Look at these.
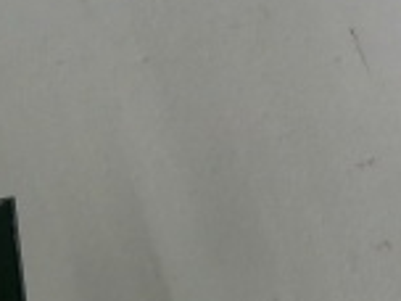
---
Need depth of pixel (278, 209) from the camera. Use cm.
18
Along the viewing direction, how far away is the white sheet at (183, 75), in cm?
19
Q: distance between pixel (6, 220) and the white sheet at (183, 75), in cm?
10
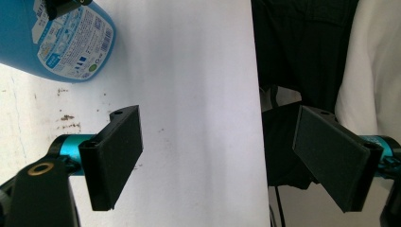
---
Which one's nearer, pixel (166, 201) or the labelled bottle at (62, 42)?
labelled bottle at (62, 42)
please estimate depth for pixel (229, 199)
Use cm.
26
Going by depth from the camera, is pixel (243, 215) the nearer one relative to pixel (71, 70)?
No.
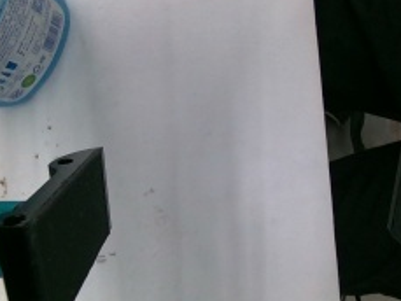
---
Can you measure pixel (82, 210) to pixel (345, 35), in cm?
36
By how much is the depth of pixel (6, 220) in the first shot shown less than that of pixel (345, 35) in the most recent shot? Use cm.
28
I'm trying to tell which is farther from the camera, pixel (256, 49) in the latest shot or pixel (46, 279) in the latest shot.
pixel (256, 49) in the latest shot
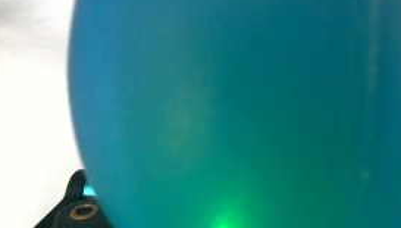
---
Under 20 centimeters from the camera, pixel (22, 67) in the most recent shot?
No.
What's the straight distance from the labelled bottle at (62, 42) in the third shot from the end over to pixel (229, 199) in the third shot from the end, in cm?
24
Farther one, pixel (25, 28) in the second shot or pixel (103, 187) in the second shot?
pixel (25, 28) in the second shot
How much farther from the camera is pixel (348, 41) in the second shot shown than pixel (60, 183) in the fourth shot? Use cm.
9
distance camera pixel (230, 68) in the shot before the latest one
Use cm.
26
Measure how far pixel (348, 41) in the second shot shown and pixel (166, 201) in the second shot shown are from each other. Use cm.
36
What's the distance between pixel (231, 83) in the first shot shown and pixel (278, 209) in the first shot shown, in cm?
4
